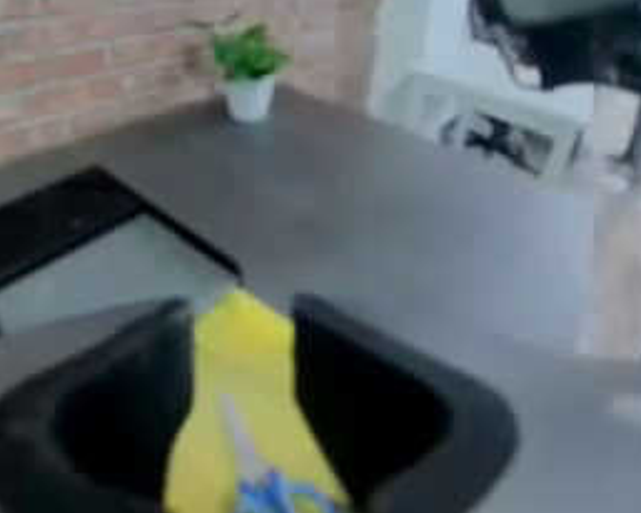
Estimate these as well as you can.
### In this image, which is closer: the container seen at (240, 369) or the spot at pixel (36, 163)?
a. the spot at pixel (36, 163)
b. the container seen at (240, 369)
b

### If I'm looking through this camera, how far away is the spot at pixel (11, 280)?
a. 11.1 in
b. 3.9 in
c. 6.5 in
a

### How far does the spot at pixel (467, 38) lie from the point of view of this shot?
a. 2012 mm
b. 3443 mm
a

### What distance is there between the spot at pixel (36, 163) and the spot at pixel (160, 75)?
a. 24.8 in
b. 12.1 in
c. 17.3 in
b

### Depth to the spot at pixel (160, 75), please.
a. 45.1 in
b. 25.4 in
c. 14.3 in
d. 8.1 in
b

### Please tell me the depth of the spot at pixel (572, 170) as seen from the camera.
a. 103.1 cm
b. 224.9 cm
b

